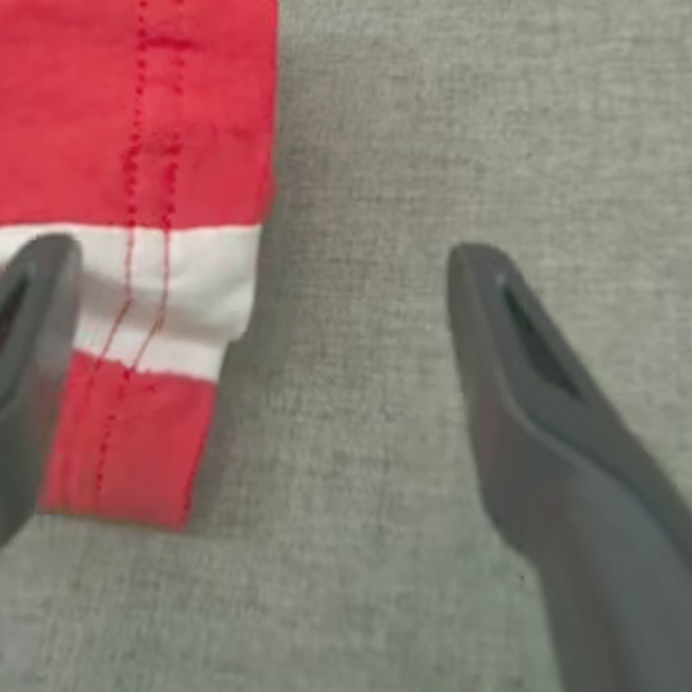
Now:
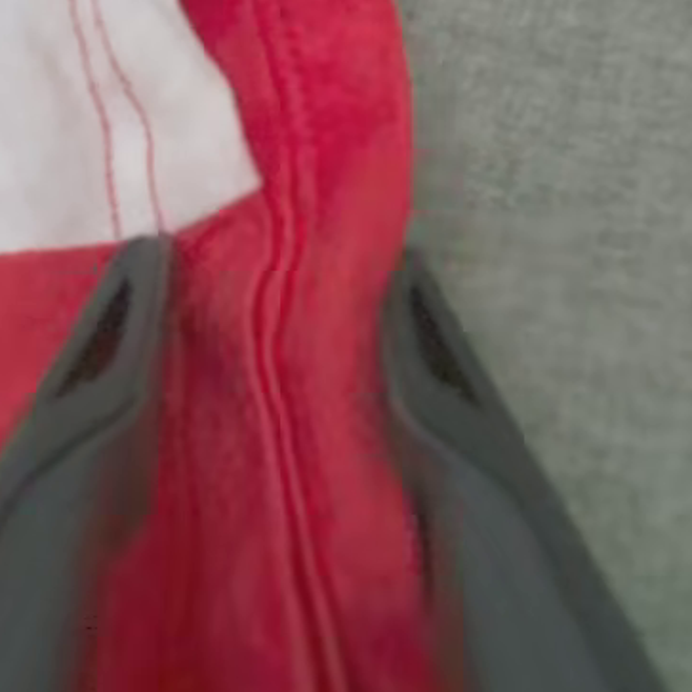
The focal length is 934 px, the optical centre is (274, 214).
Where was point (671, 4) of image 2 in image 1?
out of view
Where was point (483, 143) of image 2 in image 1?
out of view
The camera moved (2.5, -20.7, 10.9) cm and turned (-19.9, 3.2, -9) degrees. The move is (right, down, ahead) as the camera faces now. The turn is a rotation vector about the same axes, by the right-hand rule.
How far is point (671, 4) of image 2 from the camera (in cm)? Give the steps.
Same point in image 1: out of view, so can't triangulate
Estimated depth: about 10.2 cm
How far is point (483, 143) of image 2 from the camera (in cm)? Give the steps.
Same point in image 1: out of view, so can't triangulate
Estimated depth: about 9.8 cm
